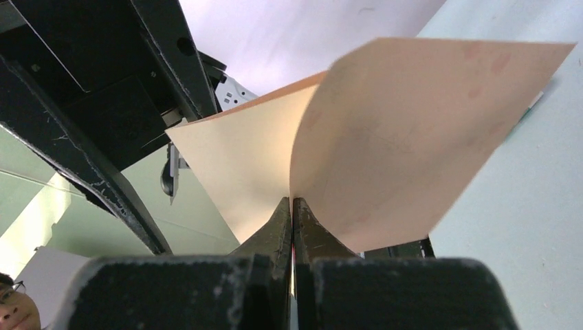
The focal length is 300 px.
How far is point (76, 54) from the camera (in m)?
0.138
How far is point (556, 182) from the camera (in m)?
0.302
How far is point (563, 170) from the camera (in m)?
0.301
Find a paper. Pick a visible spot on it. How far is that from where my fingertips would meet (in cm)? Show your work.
Where the fingertips would meet: pixel (292, 200), depth ≈ 14.9 cm
Paper: pixel (373, 144), depth ≈ 14.0 cm
Forward = object depth − fingertip depth = 14.0 − 14.9 = -0.9 cm
Right of the fingertips ≈ 3.8 cm
Down from the fingertips ≈ -2.8 cm
Straight-line distance = √(forward² + right² + down²) = √((-0.9)² + 3.8² + (-2.8)²) = 4.8 cm
